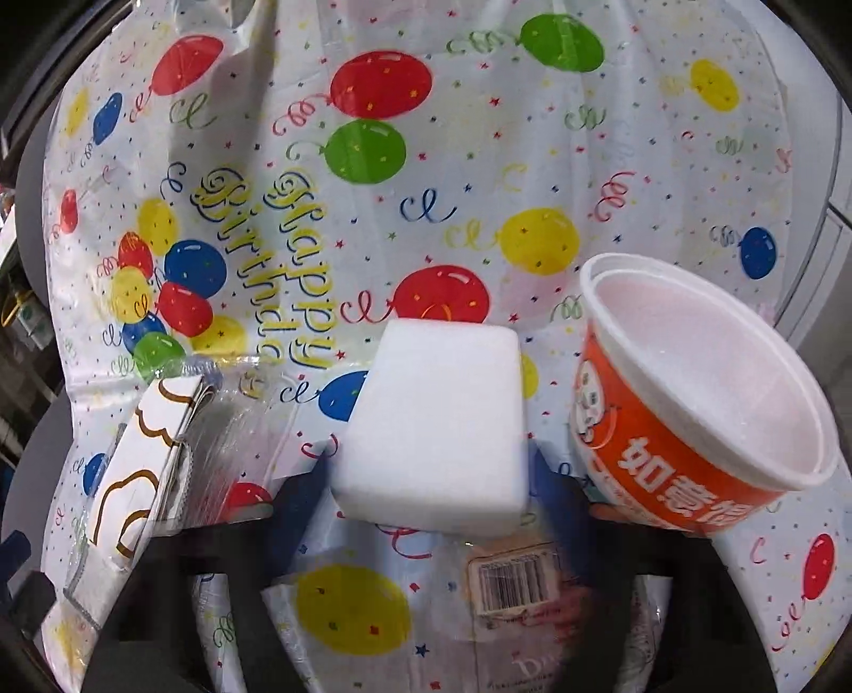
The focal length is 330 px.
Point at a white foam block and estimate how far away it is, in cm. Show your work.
Position in the image: (434, 427)
Endpoints: (349, 420), (526, 435)
Apparent size = √((526 - 349)² + (435 - 420)²) = 178 px
Real size ≈ 6.8 cm
Distance = focal length · real size / apparent size = 330 · 6.8 / 178 = 12.6 cm
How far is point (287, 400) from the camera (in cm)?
17.9
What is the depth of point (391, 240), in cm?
16.5
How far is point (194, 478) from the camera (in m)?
0.141
